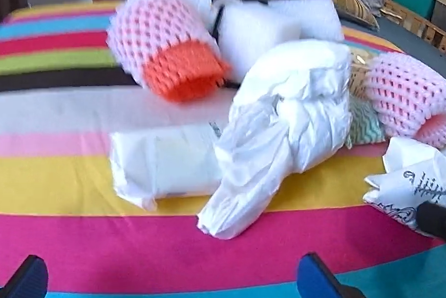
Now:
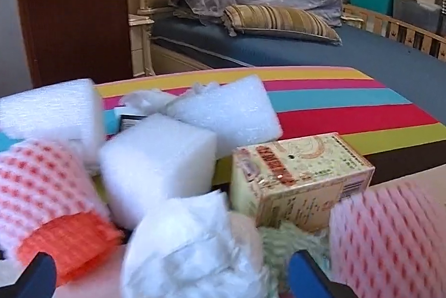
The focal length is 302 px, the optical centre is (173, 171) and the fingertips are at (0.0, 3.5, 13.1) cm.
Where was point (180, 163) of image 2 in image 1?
[282, 27]
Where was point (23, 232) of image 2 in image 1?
[151, 52]
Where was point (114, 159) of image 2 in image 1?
[230, 17]
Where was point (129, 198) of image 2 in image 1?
[238, 51]
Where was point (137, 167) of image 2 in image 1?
[251, 22]
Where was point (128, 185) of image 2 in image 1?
[240, 36]
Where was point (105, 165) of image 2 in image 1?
[220, 21]
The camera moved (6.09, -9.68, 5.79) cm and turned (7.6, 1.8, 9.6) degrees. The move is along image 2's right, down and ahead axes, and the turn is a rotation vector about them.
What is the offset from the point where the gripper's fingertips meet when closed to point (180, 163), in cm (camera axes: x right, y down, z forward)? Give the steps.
In image 1: (282, 27)
Lens distortion: too large to triangulate
Depth ~ 17.5 cm
Right of the camera = (x - centre x) * depth / focal length = (180 - 173) * 17.5 / 302 = 0.4 cm
Down from the camera = (y - centre y) * depth / focal length = (163 - 171) * 17.5 / 302 = -0.5 cm
Offset = (right, down, depth) - fingertips = (0.4, -0.5, 17.5) - (0.0, 3.5, 13.1) = (0.4, -4.0, 4.4) cm
Between the fingers? no
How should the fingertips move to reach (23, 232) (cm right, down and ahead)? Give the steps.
In image 1: (151, 52)
Lens distortion: too large to triangulate
Depth ~ 16.8 cm
Right of the camera ~ -9.3 cm
Down from the camera ~ 3.8 cm
Offset = (right, down, depth) - fingertips = (-9.3, 3.8, 16.8) - (0.0, 3.5, 13.1) = (-9.3, 0.3, 3.7) cm
Between the fingers? no
